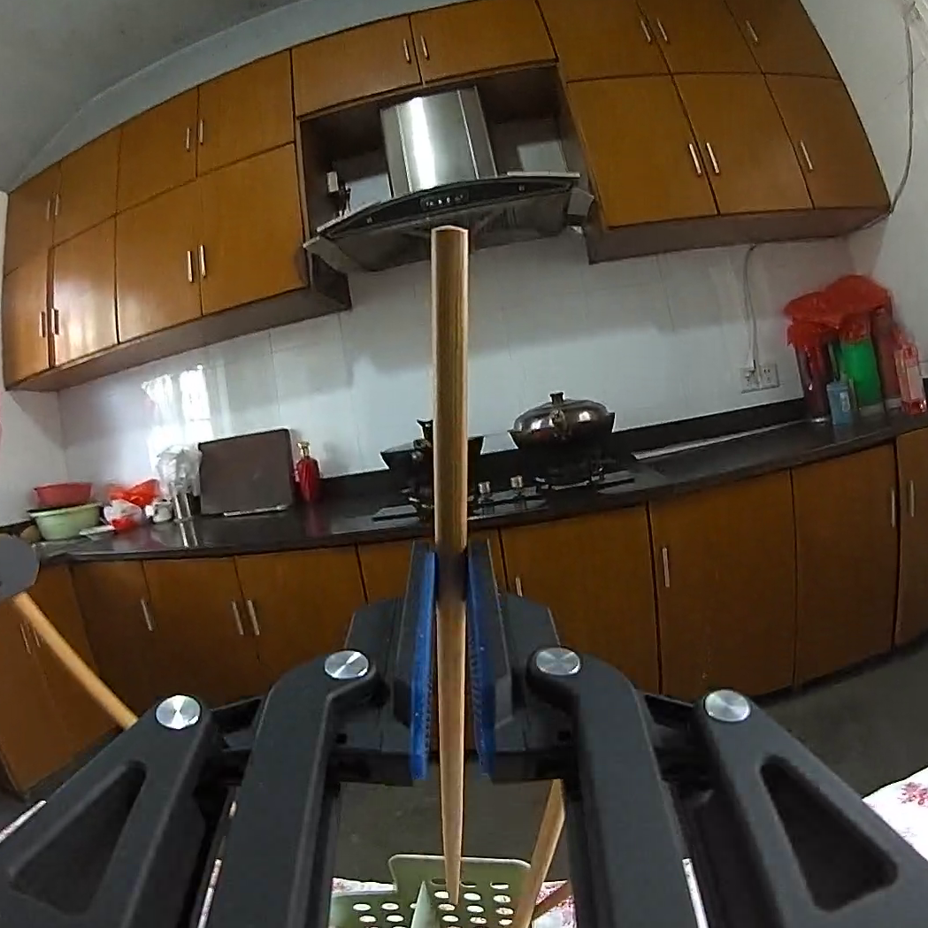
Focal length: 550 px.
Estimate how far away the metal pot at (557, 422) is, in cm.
152.2
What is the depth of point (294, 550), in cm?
135.2
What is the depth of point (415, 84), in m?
1.494
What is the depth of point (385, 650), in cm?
8.5
